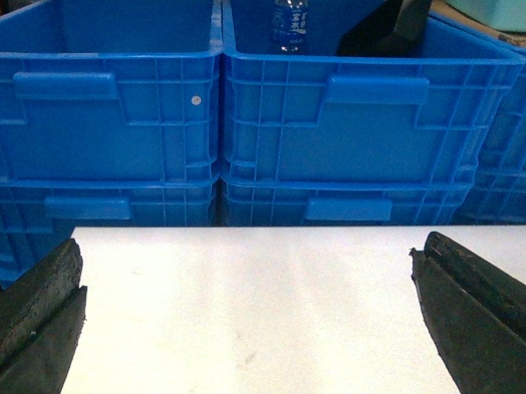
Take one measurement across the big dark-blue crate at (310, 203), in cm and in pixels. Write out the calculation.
True size ≈ 29.7 cm
Opposite edges: (222, 200), (456, 209)
Apparent size = √((456 − 222)² + (209 − 200)²) = 234 px
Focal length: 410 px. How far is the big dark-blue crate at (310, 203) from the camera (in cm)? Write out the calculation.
Depth = focal length × true size / apparent size = 410 × 29.7 / 234 = 52.0 cm
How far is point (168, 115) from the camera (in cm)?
43.8
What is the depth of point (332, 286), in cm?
41.9
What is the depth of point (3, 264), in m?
0.554
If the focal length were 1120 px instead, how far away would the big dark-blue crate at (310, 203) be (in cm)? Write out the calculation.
Depth = focal length × true size / apparent size = 1120 × 29.7 / 234 = 142.2 cm
